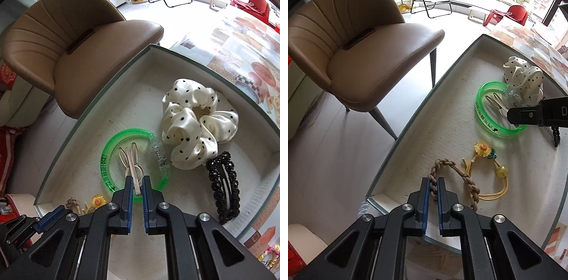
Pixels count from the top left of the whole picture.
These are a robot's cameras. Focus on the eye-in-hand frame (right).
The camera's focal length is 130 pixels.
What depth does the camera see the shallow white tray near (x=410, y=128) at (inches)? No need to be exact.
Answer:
5 inches
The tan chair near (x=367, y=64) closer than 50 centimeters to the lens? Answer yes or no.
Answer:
Yes
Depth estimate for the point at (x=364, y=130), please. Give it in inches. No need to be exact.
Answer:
30 inches
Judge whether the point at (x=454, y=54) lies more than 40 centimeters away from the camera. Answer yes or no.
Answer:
Yes
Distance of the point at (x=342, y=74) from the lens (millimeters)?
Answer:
348 millimeters
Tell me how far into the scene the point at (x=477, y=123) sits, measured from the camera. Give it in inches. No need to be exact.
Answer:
6 inches
